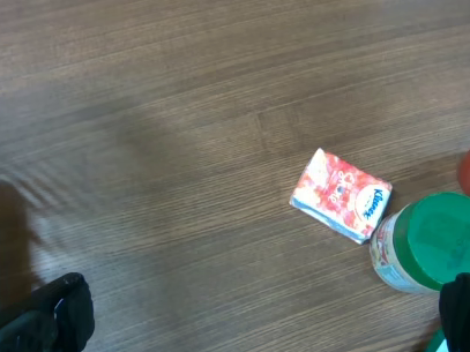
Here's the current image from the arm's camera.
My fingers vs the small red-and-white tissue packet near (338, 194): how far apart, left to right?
5.6 centimeters to the right
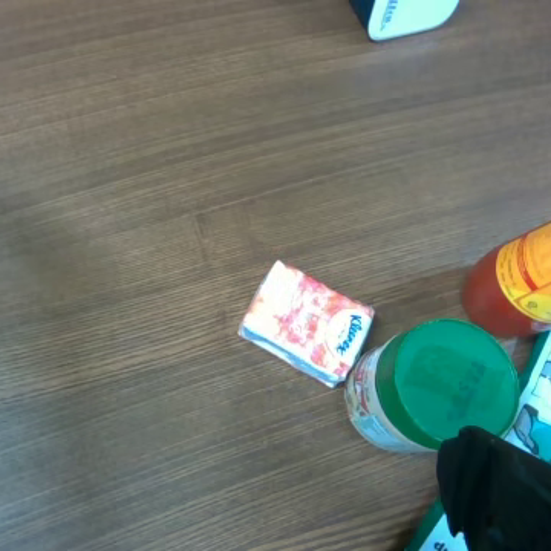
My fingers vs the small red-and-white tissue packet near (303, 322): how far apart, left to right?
5.6 centimeters to the right
